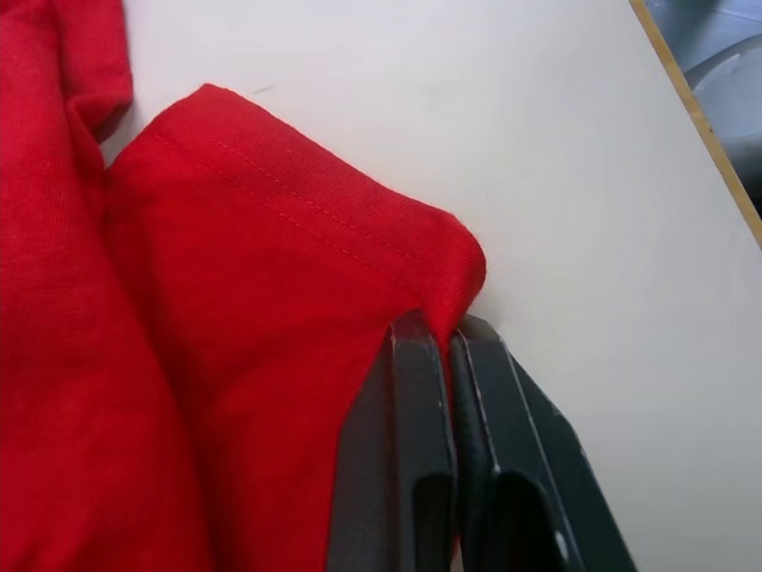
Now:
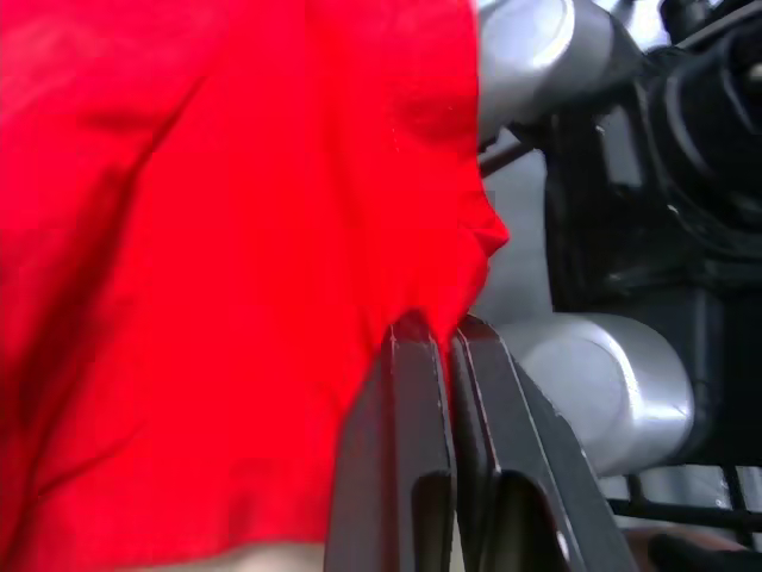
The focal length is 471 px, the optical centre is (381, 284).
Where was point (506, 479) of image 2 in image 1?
on the gripper
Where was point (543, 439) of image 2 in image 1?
on the gripper
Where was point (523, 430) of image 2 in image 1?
on the gripper
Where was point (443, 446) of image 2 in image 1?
on the gripper
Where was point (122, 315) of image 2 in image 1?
out of view
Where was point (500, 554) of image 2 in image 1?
on the gripper
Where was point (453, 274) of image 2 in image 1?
moved
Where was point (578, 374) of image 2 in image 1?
out of view
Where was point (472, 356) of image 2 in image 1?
on the gripper
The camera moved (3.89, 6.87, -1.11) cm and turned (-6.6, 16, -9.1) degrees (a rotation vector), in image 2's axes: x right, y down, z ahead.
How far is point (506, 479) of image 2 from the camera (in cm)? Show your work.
In image 1: it moves with the camera, so can't triangulate
Depth by eye ≈ 5.9 cm
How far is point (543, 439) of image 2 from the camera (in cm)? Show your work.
In image 1: it moves with the camera, so can't triangulate
Depth by eye ≈ 6.2 cm
